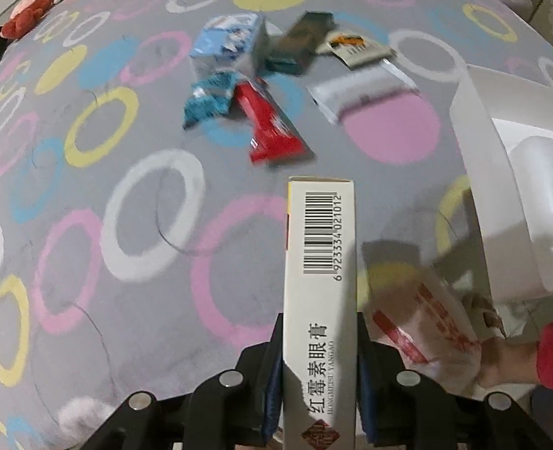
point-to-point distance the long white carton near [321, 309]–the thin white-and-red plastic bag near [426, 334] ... 21 inches
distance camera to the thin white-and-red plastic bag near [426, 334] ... 20 inches
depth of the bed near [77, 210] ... 10 inches
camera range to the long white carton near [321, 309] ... 4 inches
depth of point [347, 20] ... 13 inches
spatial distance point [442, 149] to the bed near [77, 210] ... 13 inches
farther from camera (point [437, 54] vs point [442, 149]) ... point [437, 54]
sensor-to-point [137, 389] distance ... 7 inches
